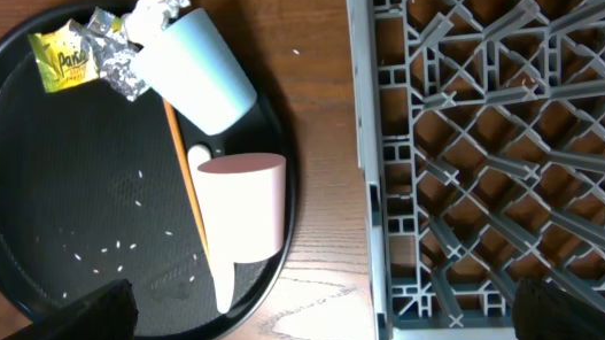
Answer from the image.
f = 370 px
Query: From this vantage point, how far off is the spot at 99,217?
Result: 40.4 centimetres.
Query: the depth at the spot at 281,5?
Result: 34.7 centimetres.
Query: How much more remote from the camera is the spot at 175,238 than the spot at 152,12?
Result: 6.2 centimetres.
Query: Is the spot at 322,324 at less than 80 centimetres from the camera?
Result: Yes.
Query: How far away does the spot at 348,186 sit from the point where this was shot?
Result: 36.0 centimetres.
Query: What distance separates the spot at 536,114 from the camera?
Result: 30.8 centimetres.
